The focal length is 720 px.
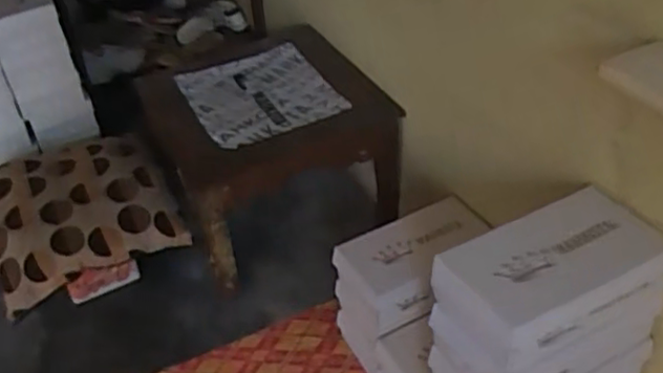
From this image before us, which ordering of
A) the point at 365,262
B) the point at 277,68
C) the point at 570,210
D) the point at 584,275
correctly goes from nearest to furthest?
the point at 584,275, the point at 570,210, the point at 365,262, the point at 277,68

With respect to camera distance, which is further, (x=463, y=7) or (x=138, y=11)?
(x=138, y=11)

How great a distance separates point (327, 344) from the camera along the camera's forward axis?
1.568 meters

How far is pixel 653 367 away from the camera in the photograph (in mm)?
1158

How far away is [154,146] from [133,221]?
0.666 feet

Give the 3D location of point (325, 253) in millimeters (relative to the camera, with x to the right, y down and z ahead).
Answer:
(-15, 163, 1766)

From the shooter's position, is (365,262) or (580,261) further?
(365,262)

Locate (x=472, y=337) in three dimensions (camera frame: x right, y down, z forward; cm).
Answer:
(19.2, 20.7, 99.0)

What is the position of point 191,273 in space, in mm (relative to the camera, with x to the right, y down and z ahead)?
(-327, 205, 1671)

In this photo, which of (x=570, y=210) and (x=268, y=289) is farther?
(x=268, y=289)

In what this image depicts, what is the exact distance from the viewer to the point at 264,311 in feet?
5.725

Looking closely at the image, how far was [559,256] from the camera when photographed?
3.242ft

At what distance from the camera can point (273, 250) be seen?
5.849 feet

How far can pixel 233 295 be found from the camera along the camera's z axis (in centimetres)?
162.2

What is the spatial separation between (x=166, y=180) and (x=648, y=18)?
101.5 cm

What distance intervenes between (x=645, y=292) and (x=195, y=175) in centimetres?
90.3

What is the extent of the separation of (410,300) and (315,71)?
1.924ft

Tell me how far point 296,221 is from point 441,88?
1.720 feet

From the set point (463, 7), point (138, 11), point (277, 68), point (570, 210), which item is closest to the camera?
point (570, 210)

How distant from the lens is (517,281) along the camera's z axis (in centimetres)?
97.2

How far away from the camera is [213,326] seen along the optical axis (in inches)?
64.27

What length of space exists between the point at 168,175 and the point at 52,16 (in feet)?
1.476

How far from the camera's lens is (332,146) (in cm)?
162.2
